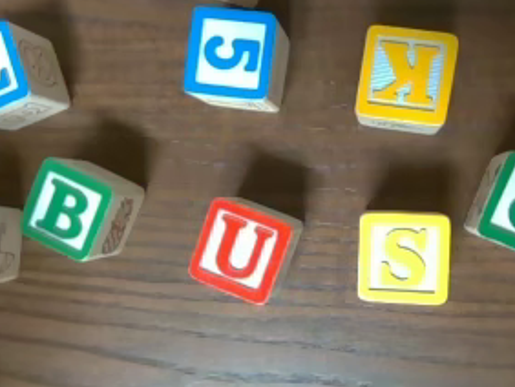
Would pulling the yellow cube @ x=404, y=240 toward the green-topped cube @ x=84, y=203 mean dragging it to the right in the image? no
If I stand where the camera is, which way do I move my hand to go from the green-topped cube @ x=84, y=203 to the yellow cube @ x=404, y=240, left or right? right
